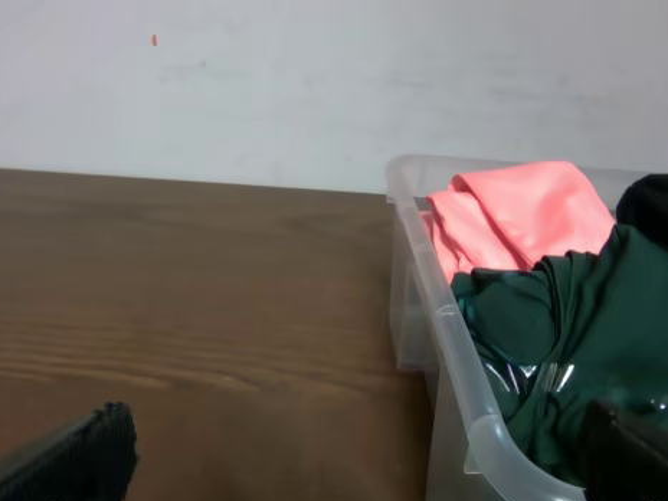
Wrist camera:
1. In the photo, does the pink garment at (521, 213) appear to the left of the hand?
nope
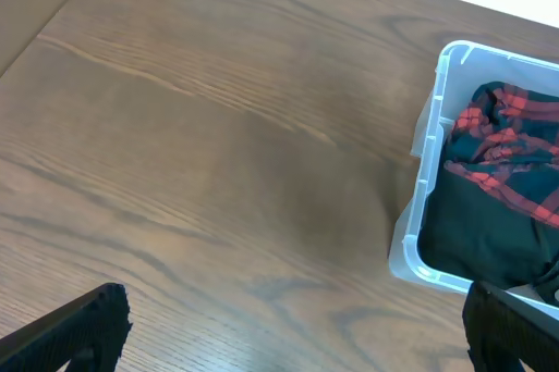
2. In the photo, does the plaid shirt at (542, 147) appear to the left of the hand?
nope
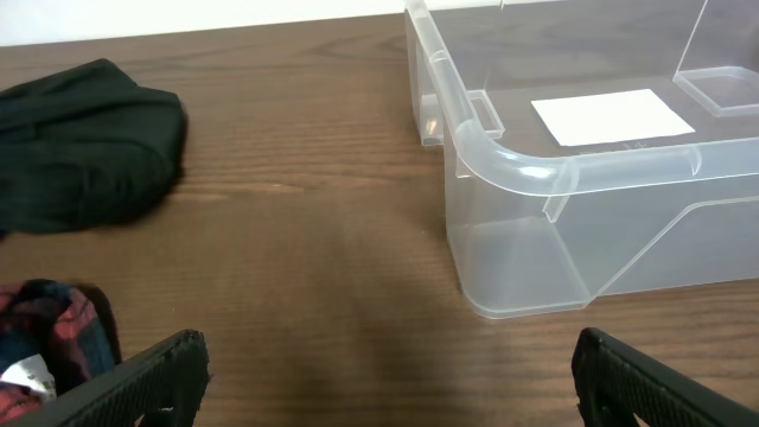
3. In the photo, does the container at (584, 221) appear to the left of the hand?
nope
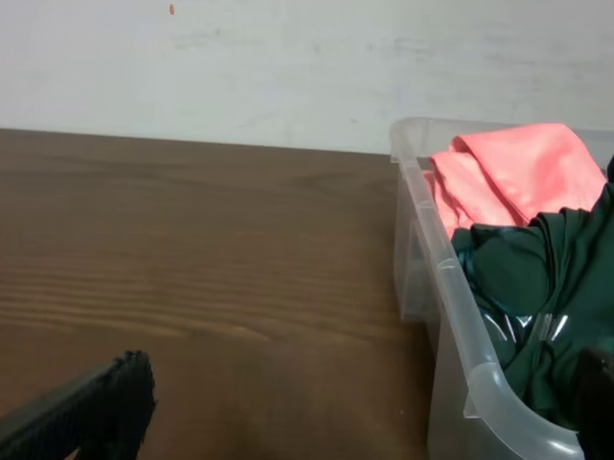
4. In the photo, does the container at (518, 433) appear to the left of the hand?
nope
